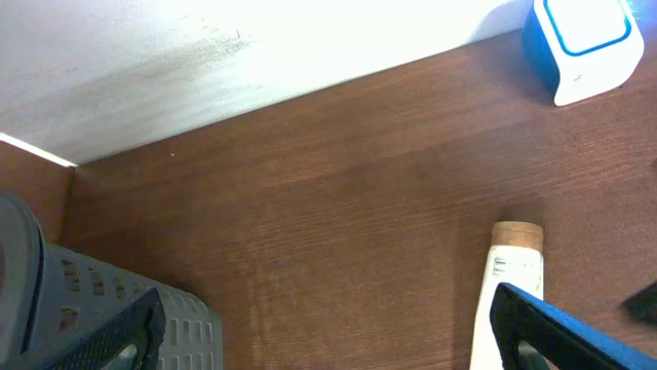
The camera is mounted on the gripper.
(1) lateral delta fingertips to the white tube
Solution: 18.6 cm right
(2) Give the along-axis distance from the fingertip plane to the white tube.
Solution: 19.4 cm
